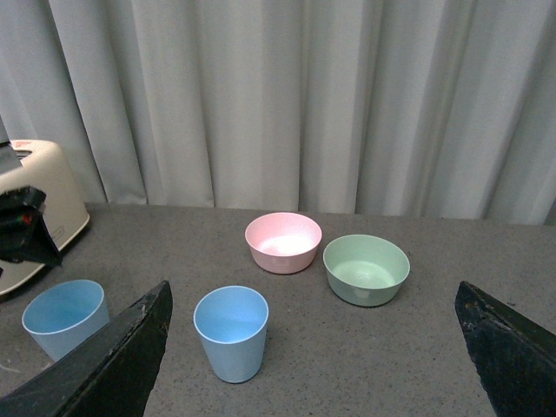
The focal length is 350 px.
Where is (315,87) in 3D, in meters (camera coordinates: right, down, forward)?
(0.064, -0.215, 0.593)

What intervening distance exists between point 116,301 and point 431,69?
1.942 feet

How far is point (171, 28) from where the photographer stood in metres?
0.523

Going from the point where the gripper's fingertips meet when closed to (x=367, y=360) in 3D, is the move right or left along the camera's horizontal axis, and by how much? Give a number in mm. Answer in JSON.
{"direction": "right", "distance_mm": 96}

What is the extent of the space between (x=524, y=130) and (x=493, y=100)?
3.99 inches

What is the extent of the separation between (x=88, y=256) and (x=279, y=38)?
1.533ft

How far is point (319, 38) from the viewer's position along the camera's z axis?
551 mm

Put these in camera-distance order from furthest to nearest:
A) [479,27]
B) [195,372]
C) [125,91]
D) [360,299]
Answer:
1. [125,91]
2. [479,27]
3. [360,299]
4. [195,372]

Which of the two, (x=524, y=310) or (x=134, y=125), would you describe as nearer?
(x=524, y=310)

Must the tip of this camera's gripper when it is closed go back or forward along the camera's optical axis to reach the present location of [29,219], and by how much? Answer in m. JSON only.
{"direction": "forward", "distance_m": 0.221}

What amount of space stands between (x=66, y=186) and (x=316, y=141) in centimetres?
43.8

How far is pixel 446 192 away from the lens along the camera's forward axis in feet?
2.266

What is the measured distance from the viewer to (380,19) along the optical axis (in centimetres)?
54.2

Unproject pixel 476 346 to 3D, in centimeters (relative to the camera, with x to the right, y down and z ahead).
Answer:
(5.2, 3.5, 9.0)

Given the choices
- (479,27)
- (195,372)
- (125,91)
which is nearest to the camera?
(195,372)

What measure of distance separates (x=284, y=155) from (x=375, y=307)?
311 mm

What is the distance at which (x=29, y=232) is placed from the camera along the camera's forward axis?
1.048 feet

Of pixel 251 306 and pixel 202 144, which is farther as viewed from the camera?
pixel 202 144

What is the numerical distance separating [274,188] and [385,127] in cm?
23.4

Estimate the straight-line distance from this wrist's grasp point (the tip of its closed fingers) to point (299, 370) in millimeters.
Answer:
327

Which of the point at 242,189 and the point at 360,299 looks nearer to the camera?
the point at 360,299

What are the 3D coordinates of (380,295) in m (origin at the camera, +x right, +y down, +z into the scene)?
(0.133, 0.108, 0.450)

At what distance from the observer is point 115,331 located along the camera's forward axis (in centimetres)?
7.6

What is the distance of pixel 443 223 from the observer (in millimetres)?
657

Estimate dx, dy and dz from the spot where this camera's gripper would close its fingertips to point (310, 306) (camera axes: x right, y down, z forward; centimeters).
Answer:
(3.6, 10.5, 37.3)

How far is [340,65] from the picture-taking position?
55.3cm

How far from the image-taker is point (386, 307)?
0.469 meters
